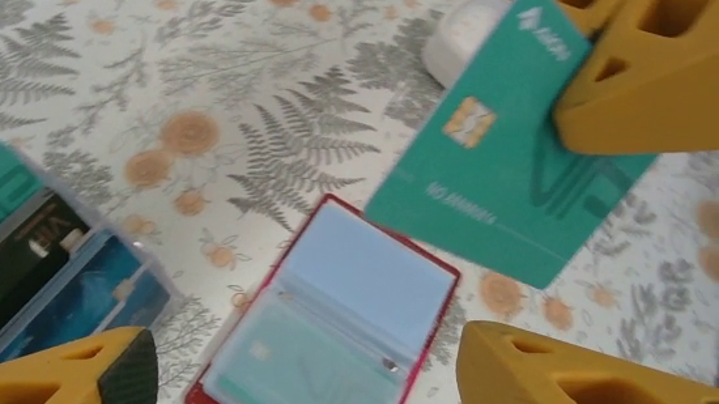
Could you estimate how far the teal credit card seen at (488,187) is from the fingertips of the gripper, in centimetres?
~5.4 cm
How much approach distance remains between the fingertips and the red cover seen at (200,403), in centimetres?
~11.9 cm
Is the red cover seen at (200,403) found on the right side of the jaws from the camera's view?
No
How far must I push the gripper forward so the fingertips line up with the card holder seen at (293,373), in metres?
~0.135 m
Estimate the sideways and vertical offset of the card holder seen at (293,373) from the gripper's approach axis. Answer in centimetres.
Left: 0.4 cm, down: 15.6 cm
